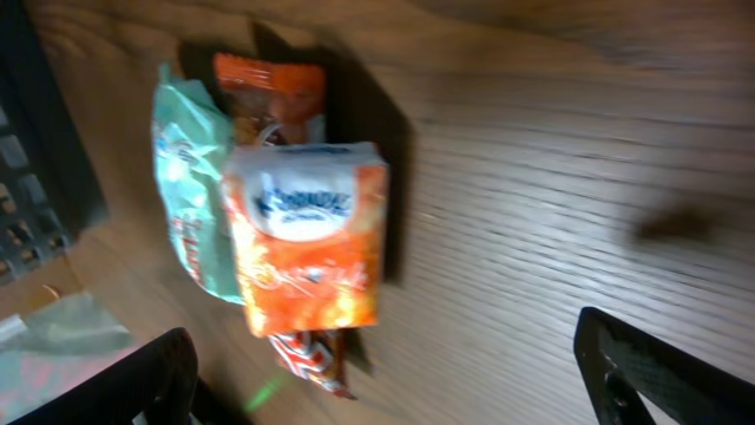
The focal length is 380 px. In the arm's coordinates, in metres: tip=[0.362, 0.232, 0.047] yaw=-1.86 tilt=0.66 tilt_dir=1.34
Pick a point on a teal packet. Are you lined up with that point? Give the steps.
Teal packet: at (192, 129)
Where the gripper would land if lowered vertically: (474, 252)
Gap right in the image ≈ -0.108 m
Gap up in the image ≈ 0.035 m
Image right, in the arm's axes = (cos(yaw), sin(yaw)) = (cos(-1.86), sin(-1.86)) = (-0.285, -0.958)
Image up, in the arm's axes = (-sin(yaw), cos(yaw)) = (0.958, -0.285)
Move = gap right * image right + gap up * image up = -0.108 * (-0.285, -0.958) + 0.035 * (0.958, -0.285) = (0.064, 0.093) m
Target = tip + move = (0.362, 0.232) + (0.064, 0.093) = (0.426, 0.325) m
Length of the move = sqrt(0.064^2 + 0.093^2) = 0.113 m
Lined up (within 0.02 m)? 0.113 >= 0.02, so no
